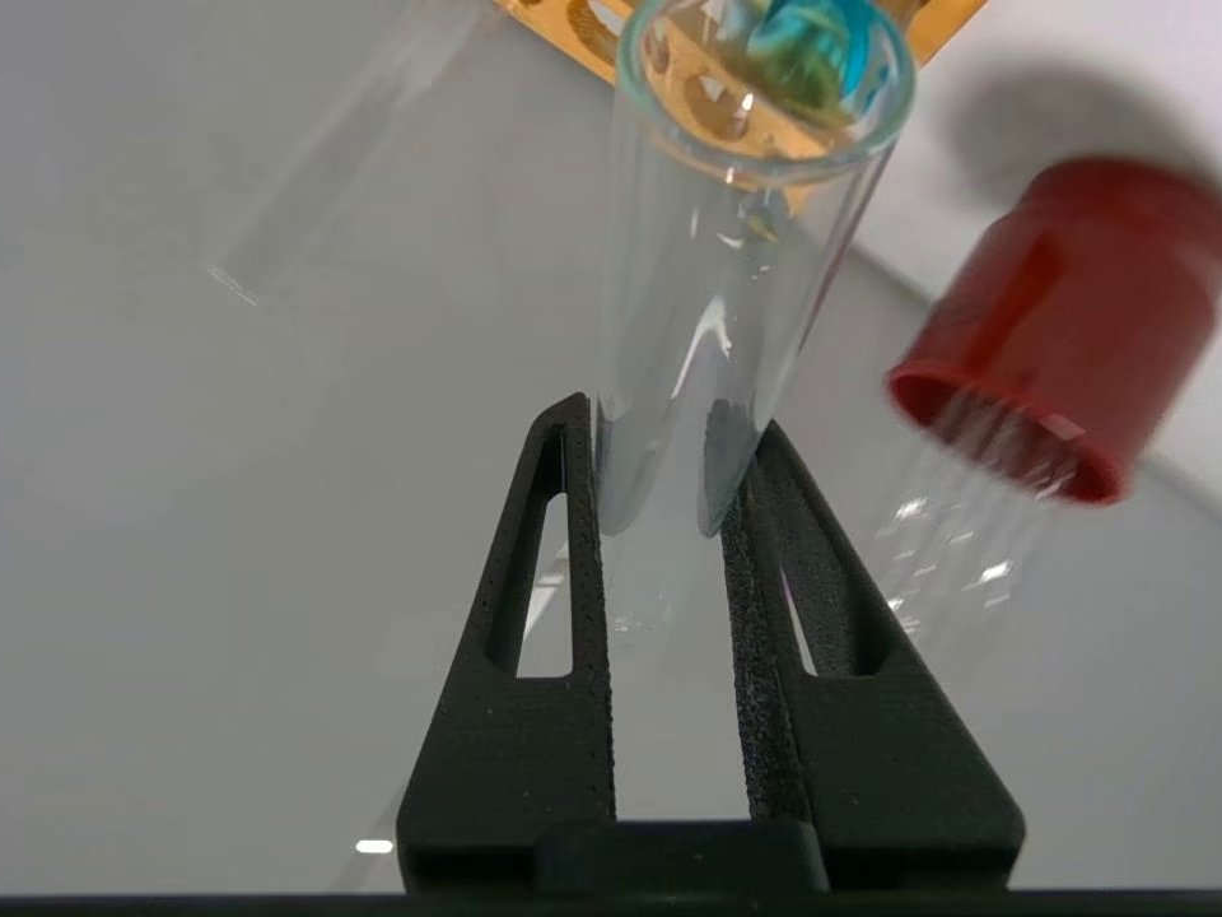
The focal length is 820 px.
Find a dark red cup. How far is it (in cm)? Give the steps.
Location: (1067, 317)
Endpoints: (987, 469), (1158, 166)
Apparent span = sqrt((1158 - 987)^2 + (469 - 166)^2) = 348 px
Physical span ≈ 11.2 cm
Depth = focal length * physical span / apparent span = 820 * 11.2 / 348 = 26.4 cm
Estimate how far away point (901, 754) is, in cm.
7.2
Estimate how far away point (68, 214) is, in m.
0.389
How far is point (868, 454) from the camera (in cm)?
42.2
